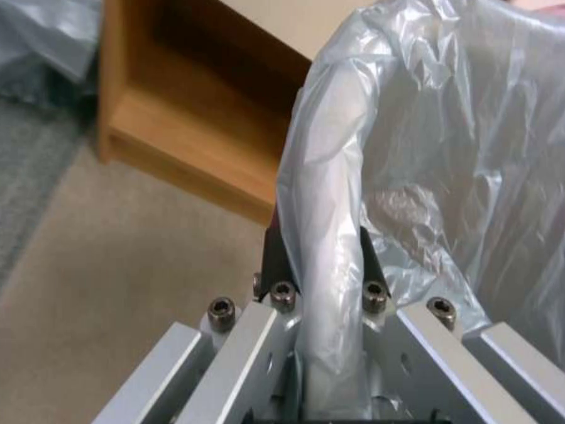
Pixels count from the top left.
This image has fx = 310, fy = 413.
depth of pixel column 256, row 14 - 33.5 cm
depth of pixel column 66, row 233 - 41.9 cm
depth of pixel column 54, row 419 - 32.9 cm
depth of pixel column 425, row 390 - 7.7 cm
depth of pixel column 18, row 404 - 32.3 cm
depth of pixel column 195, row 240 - 49.8 cm
